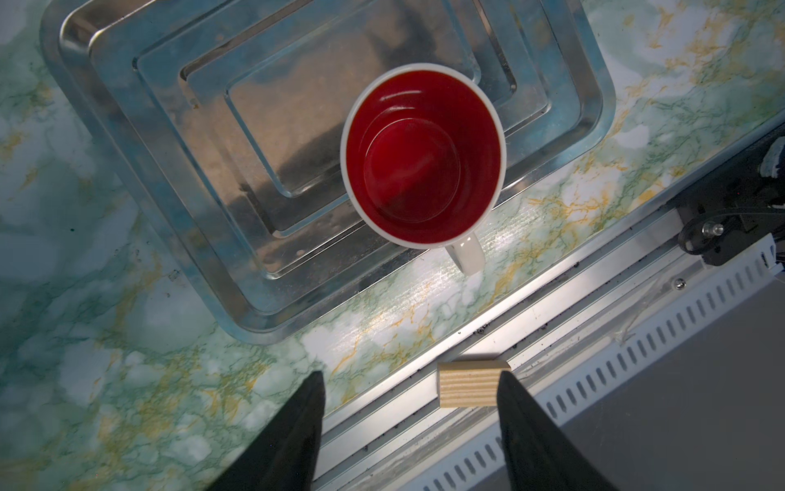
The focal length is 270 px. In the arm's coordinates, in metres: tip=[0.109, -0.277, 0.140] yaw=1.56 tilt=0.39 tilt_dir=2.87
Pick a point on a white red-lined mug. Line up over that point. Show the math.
White red-lined mug: at (422, 154)
Where the gripper would land: (389, 278)
Error right in the picture ≈ 0.025 m
Error up in the picture ≈ 0.092 m
Picture right, in the arm's axes = (cos(yaw), sin(yaw)) = (cos(1.56), sin(1.56)) = (0.011, 1.000)
Picture up, in the arm's axes = (-sin(yaw), cos(yaw)) = (-1.000, 0.011)
Move = error right × picture right + error up × picture up = 0.025 × (0.011, 1.000) + 0.092 × (-1.000, 0.011) = (-0.092, 0.026) m
New position = tip + move = (0.109, -0.277) + (-0.092, 0.026) = (0.017, -0.251) m
Length of the move = √((-0.092)² + 0.026²) = 0.096 m
Lined up before the move (within 0.02 m)? 0.096 ≥ 0.02, so no
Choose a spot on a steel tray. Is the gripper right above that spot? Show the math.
Steel tray: at (170, 148)
Where the gripper would land: (389, 278)
Error right in the picture ≈ -0.160 m
Error up in the picture ≈ 0.095 m
Picture right, in the arm's axes = (cos(yaw), sin(yaw)) = (cos(1.56), sin(1.56)) = (0.011, 1.000)
Picture up, in the arm's axes = (-sin(yaw), cos(yaw)) = (-1.000, 0.011)
Move = error right × picture right + error up × picture up = -0.160 × (0.011, 1.000) + 0.095 × (-1.000, 0.011) = (-0.097, -0.159) m
New position = tip + move = (0.109, -0.277) + (-0.097, -0.159) = (0.012, -0.436) m
Length of the move = √((-0.097)² + (-0.159)²) = 0.186 m
Lined up (within 0.02 m)? 0.186 ≥ 0.02, so no
